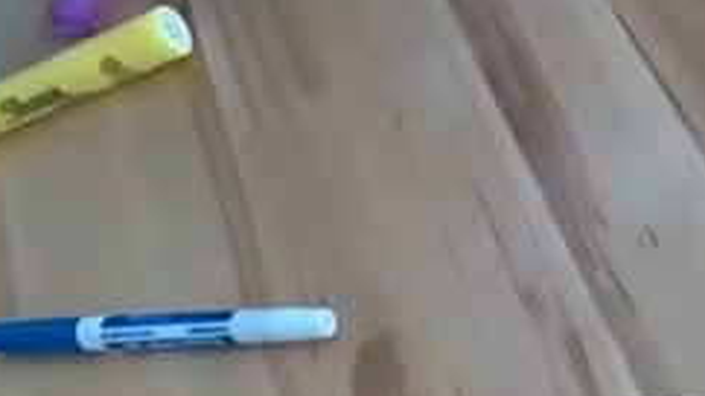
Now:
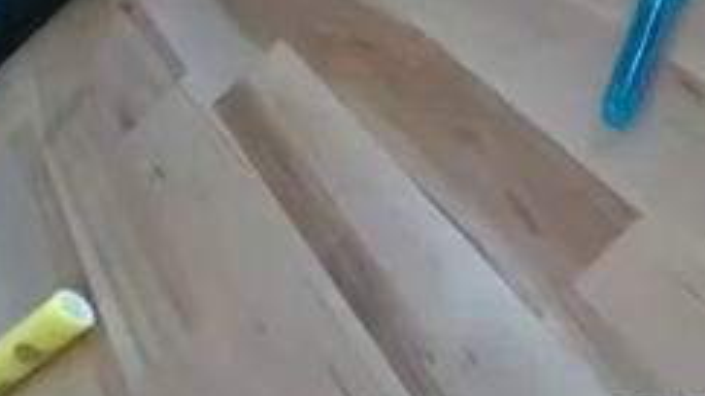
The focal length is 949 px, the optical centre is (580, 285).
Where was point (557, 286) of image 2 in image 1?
out of view
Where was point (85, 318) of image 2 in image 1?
[183, 43]
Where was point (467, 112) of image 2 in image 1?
out of view
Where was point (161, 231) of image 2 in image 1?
out of view
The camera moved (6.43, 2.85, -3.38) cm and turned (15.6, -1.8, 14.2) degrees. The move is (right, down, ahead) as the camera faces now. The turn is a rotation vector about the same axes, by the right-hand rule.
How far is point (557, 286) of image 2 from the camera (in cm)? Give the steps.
Same point in image 1: out of view, so can't triangulate
Depth ≈ 28.0 cm
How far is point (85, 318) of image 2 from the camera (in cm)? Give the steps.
Same point in image 1: (183, 43)
Lens distortion: small
Without the rotation = (183, 43) rotated by (-15.6, 1.8, -14.2) degrees = (210, 402)
Shift in x = 210 - 85 = 125 px
Pixels from centre = 210 - 580 = -370 px
Depth = (focal length * move right - pixels from centre * move ahead) / shift = (949 * 6.43 - (-370) * (-3.38)) / 125 = (6102.07 - 1250.6) / 125 = 4851.47 / 125 = 38.8 cm
